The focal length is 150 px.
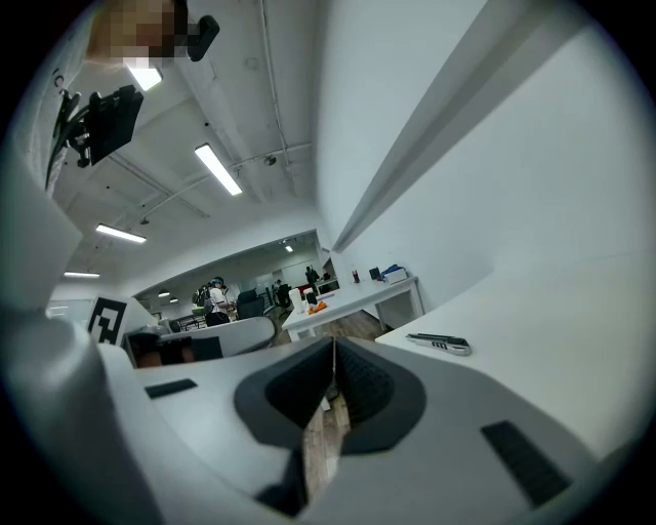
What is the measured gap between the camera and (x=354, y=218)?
1.76 m

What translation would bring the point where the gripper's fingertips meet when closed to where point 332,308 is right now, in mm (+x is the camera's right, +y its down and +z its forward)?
(20, 273, 920)

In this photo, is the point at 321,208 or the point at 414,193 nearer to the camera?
the point at 414,193

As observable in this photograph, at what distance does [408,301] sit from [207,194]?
13.710ft

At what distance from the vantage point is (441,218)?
70.5 centimetres

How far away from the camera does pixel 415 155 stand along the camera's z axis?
71.1cm

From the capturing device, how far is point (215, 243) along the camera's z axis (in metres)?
3.37

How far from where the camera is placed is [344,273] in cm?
347.1

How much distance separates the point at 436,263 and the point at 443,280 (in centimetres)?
11.3

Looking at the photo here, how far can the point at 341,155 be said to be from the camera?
1279 mm

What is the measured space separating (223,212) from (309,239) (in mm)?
2659

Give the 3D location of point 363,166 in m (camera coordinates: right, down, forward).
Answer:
(0.235, -0.676, 1.000)

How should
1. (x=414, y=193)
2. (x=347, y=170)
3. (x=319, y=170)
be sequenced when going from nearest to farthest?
1. (x=414, y=193)
2. (x=347, y=170)
3. (x=319, y=170)

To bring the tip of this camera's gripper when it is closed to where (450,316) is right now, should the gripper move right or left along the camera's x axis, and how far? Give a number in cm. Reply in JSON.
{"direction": "right", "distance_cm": 34.3}

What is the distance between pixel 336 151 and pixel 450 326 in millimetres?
1657

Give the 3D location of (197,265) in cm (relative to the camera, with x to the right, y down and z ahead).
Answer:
(-345.2, 11.9, 326.9)

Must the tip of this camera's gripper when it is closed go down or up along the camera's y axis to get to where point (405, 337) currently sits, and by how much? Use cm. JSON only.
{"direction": "down", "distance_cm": 14.6}

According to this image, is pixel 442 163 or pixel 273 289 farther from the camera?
pixel 273 289

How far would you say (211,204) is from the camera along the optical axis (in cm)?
313.4

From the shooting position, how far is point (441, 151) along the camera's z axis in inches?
21.67

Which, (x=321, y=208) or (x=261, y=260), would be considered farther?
(x=261, y=260)

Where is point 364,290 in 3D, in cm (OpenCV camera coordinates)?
(27.9, 25.1, 125.1)

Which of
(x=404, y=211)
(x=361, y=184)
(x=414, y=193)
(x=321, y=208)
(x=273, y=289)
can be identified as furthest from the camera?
(x=273, y=289)

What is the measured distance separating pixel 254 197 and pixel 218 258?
1.75 metres

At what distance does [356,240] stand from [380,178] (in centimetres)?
119.9

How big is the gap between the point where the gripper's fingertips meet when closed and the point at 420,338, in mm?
317

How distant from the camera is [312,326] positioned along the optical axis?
96.8cm
